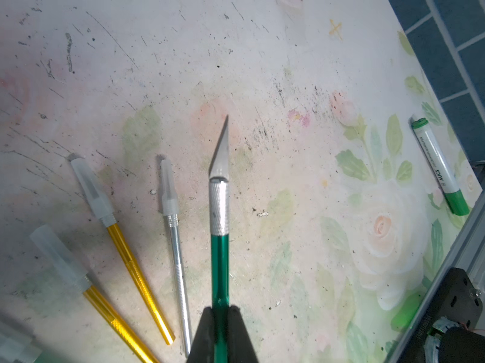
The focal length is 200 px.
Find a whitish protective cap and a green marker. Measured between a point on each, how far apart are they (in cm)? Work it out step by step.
Whitish protective cap: pixel (70, 269), depth ≈ 13.1 cm
Green marker: pixel (422, 129), depth ≈ 25.7 cm
Difference across the image ≈ 37.0 cm
Depth difference = 25.7 − 13.1 = 12.6 cm
Total distance = √(difference across the image² + depth difference²) = √(37.0² + 12.6²) = 39.1 cm
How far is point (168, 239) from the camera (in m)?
0.16
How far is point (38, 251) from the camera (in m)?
0.13
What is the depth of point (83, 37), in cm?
14.8
